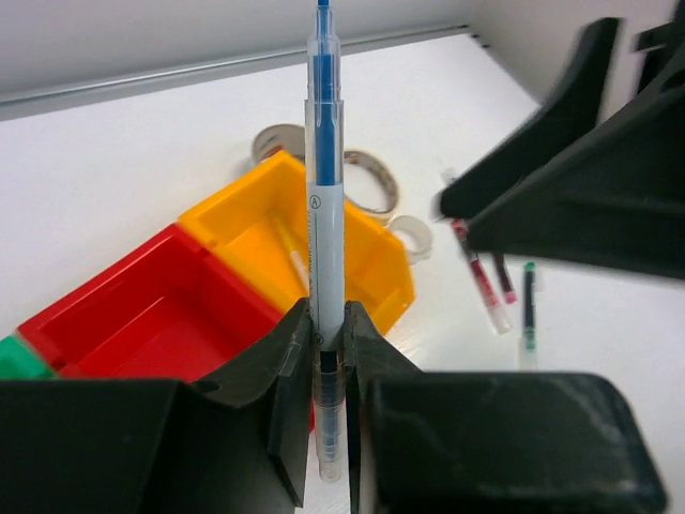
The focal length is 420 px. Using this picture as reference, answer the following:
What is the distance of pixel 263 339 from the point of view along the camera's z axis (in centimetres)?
10.4

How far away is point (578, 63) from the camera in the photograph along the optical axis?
18.0 centimetres

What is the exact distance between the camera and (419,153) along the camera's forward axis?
53.7 cm

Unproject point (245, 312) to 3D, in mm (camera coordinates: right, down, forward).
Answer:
(-74, 37, 310)

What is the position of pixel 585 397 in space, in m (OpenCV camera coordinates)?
(0.019, 0.011, 0.034)

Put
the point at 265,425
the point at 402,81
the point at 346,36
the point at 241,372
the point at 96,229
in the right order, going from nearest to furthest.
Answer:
1. the point at 265,425
2. the point at 241,372
3. the point at 96,229
4. the point at 402,81
5. the point at 346,36

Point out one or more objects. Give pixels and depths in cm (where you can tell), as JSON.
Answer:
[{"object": "pale pen", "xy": [290, 252], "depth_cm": 40.4}, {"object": "smaller ring", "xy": [414, 237]}, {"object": "yellow bin", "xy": [375, 252], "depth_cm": 36.8}, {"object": "blue core", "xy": [323, 182], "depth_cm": 10.8}]

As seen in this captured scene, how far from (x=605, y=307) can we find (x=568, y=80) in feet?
1.324

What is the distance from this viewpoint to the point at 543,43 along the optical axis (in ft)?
2.392

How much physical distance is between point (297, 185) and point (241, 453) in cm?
33.8

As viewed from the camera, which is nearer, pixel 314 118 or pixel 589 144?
pixel 314 118

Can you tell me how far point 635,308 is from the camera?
1.679 ft

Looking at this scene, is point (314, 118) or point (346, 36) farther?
point (346, 36)

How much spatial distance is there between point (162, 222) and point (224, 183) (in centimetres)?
7.5

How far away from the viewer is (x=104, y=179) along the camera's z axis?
1.293 ft

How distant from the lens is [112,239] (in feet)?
1.209

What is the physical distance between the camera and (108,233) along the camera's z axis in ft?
1.212

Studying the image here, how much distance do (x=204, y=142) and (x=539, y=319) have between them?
16.31 inches
